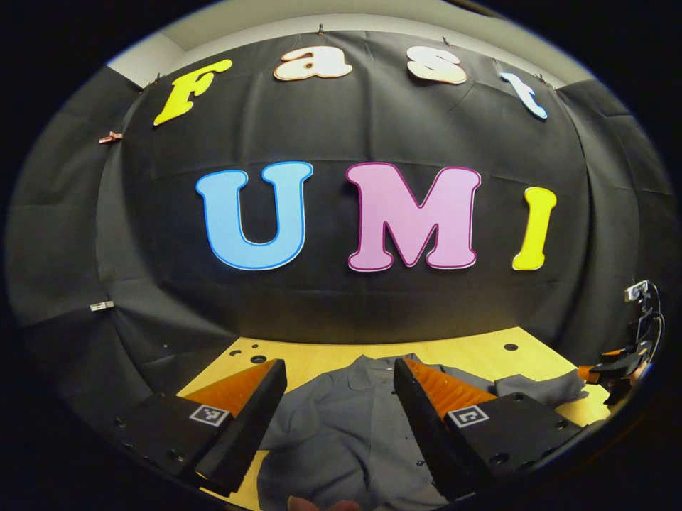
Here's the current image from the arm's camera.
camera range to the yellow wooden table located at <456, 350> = 24.3 inches
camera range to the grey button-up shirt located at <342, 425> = 13.1 inches
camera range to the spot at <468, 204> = 20.9 inches
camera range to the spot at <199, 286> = 25.0 inches
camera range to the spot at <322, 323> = 27.1 inches
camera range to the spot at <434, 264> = 23.0 inches
